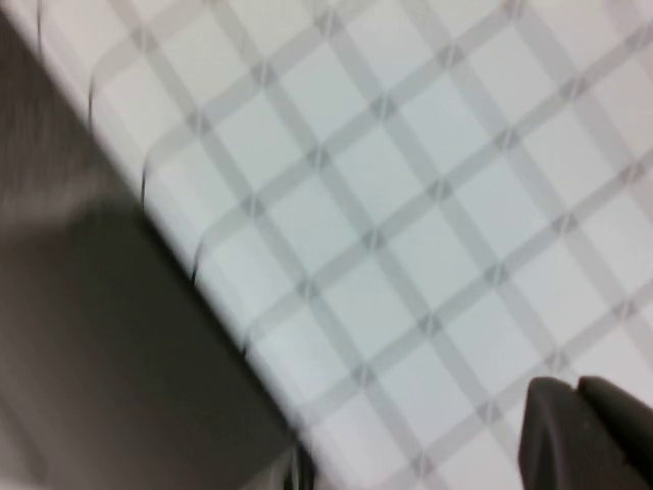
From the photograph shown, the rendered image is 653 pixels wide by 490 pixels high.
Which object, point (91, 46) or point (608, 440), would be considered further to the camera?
point (91, 46)

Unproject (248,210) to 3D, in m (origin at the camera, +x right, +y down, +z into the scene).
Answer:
(-0.037, -0.022, 0.320)

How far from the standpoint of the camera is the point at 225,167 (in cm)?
32.2

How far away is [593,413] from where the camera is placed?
0.097 meters

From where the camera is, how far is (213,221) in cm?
32.1

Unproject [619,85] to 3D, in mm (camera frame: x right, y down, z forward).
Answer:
(153, -85, 316)

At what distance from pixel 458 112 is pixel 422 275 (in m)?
0.086

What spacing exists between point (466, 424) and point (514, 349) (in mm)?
44

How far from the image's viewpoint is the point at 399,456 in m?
0.311

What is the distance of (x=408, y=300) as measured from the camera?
315mm

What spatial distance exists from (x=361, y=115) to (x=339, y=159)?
0.026 meters

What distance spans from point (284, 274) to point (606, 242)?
0.163 m

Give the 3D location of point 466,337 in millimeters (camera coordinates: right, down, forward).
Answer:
(75, 43, 313)

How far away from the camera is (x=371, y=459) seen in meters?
0.311

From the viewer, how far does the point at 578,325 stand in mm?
311

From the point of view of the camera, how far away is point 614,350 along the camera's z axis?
1.013 feet

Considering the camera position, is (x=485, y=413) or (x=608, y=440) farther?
(x=485, y=413)

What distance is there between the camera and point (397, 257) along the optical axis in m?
0.316

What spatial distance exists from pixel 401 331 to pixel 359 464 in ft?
0.230

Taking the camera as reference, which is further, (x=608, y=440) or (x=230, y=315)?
(x=230, y=315)

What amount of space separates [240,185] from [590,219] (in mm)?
179
